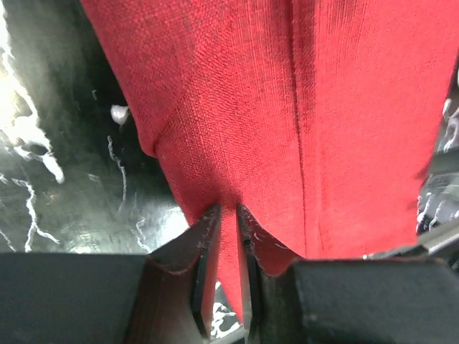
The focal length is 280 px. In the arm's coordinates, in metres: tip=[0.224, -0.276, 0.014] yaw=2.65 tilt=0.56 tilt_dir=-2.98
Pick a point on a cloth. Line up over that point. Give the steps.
Cloth: pixel (292, 109)
Where the gripper would land: (226, 210)
Error right in the image ≈ 0.032 m
Error up in the image ≈ 0.052 m
Image right, in the arm's axes = (cos(yaw), sin(yaw)) = (cos(2.65), sin(2.65)) = (-0.882, 0.472)
Image up, in the arm's axes = (-sin(yaw), cos(yaw)) = (-0.472, -0.882)
Move = error right × image right + error up × image up = 0.032 × (-0.882, 0.472) + 0.052 × (-0.472, -0.882) = (-0.053, -0.031) m
Goal = tip + move = (0.224, -0.276) + (-0.053, -0.031) = (0.171, -0.307) m
Distance to move = √((-0.053)² + (-0.031)²) = 0.061 m
Lined up already (within 0.02 m)? 0.061 ≥ 0.02, so no
